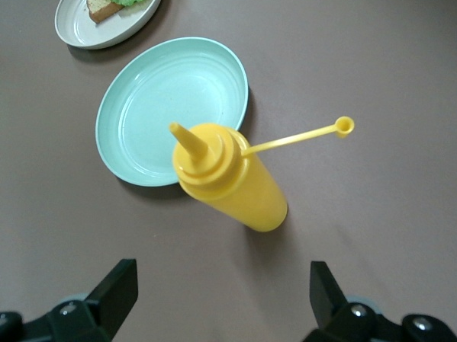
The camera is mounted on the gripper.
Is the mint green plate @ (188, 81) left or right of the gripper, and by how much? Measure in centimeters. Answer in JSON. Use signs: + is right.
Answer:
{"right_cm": -6.1}
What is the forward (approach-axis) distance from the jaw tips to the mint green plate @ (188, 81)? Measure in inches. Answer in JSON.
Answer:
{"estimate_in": 9.1}
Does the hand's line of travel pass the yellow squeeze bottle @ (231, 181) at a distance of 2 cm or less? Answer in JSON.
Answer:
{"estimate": false}
